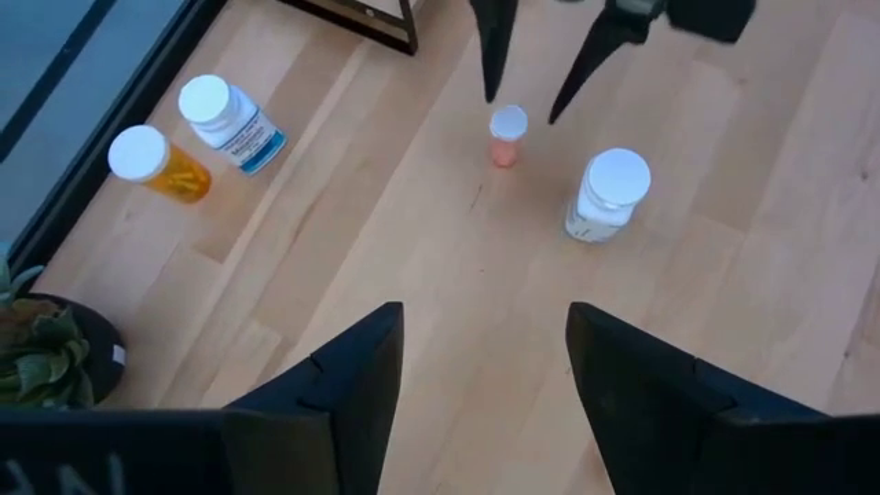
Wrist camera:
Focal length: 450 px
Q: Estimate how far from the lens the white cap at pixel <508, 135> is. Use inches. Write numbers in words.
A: Thirteen inches.
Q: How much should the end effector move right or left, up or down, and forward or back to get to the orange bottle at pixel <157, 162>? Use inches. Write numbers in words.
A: Nine inches to the left, then zero inches up, then nine inches forward.
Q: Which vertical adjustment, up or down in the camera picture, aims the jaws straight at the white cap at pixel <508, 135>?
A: Up.
